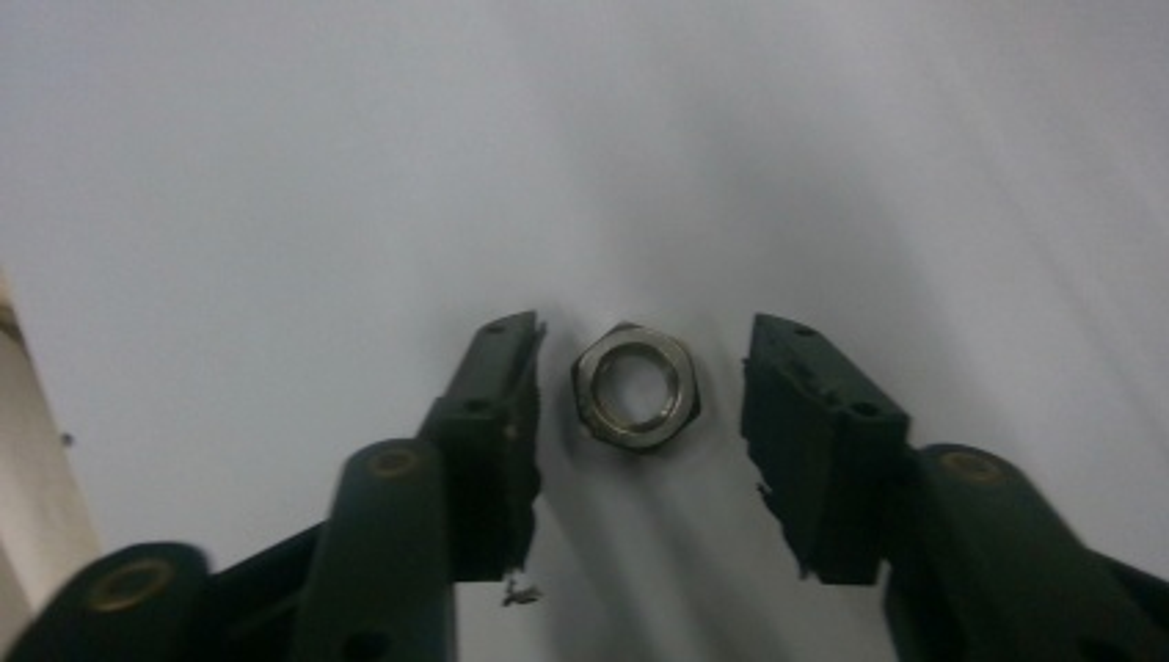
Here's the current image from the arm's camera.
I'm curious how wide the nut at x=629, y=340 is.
2.2 cm

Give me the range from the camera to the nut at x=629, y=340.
10.7 cm

